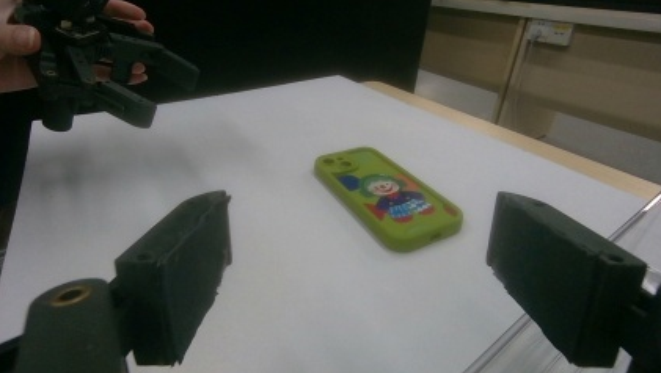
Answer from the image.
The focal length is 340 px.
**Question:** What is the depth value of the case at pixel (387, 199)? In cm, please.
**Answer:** Its depth is about 30.1 cm.

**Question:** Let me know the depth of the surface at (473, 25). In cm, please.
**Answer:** I'd estimate 168.7 cm.

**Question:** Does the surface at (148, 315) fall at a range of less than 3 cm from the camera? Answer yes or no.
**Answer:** no

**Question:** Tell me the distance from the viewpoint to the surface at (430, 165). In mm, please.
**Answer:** About 381 mm.

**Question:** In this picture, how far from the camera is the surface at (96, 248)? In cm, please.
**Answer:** Roughly 25.9 cm.

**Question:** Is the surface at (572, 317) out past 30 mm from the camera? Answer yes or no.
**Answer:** yes

